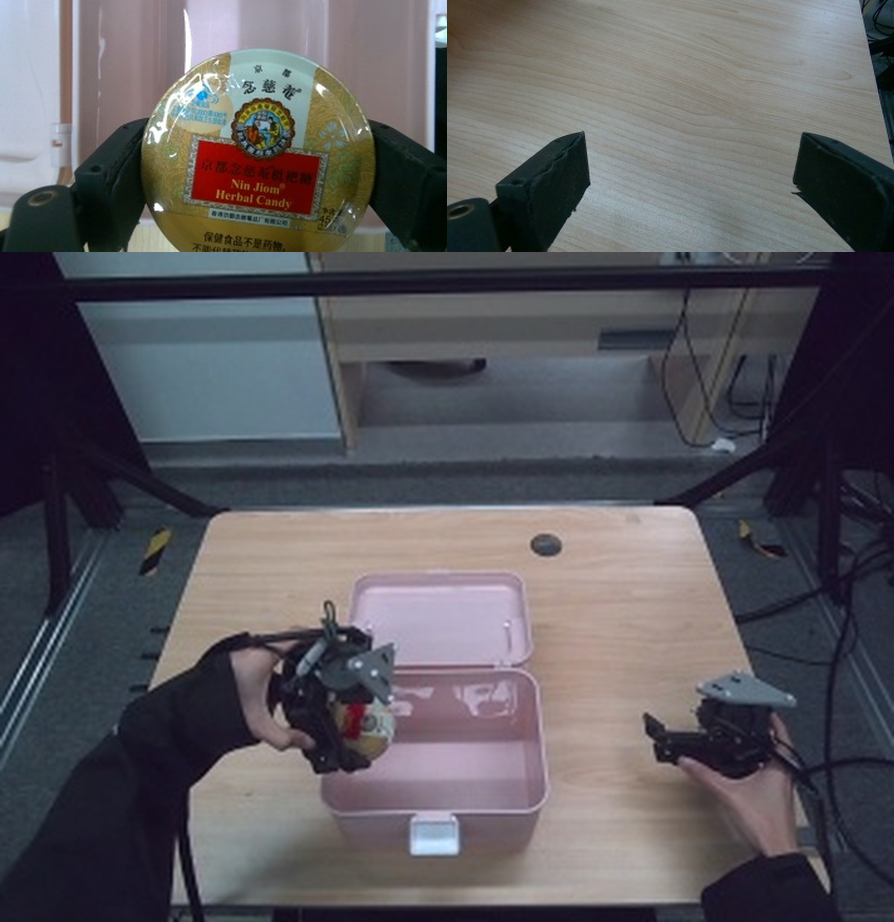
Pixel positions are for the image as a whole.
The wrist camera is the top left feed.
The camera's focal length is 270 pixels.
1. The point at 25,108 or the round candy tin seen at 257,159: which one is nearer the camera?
the round candy tin seen at 257,159
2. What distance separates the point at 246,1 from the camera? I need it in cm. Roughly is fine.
24 centimetres
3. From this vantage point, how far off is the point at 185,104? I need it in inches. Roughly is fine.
3 inches
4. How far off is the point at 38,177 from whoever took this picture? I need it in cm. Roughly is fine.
15 centimetres
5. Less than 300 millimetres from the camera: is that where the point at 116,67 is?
yes
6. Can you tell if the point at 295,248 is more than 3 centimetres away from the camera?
yes
